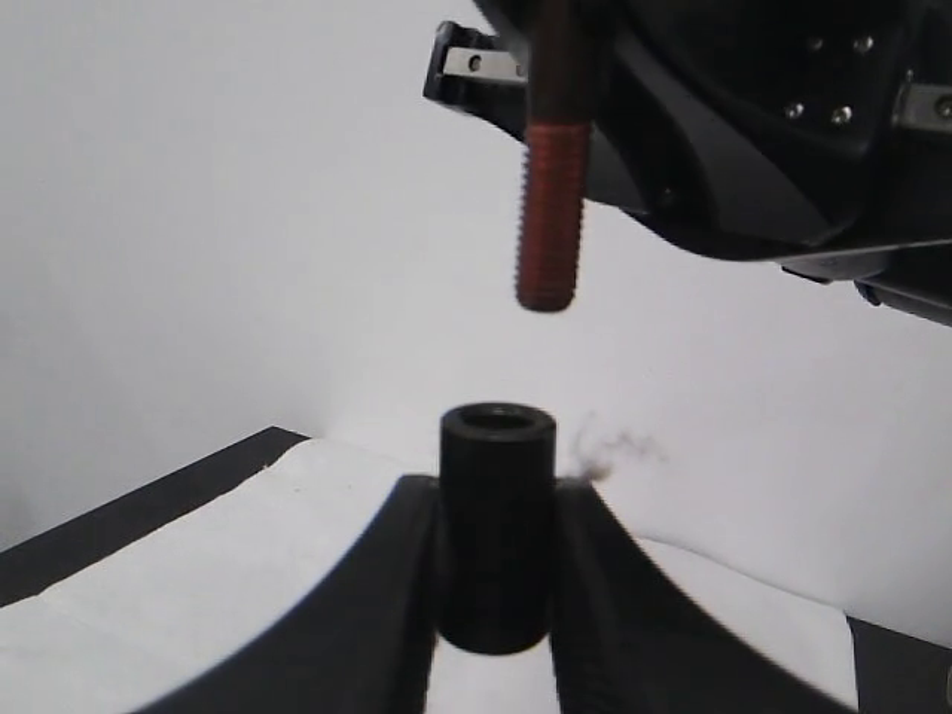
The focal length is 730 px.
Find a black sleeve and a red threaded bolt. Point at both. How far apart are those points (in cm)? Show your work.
Black sleeve: pixel (499, 499), depth ≈ 10.2 cm
Red threaded bolt: pixel (546, 223), depth ≈ 10.7 cm
Gap across the image ≈ 3.9 cm
Depth gap = 10.7 - 10.2 = 0.5 cm
Straight-line distance = √(gap across the image² + depth gap²) = √(3.9² + 0.5²) = 3.9 cm
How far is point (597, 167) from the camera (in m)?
0.156
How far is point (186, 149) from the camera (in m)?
0.781
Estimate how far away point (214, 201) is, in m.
0.787
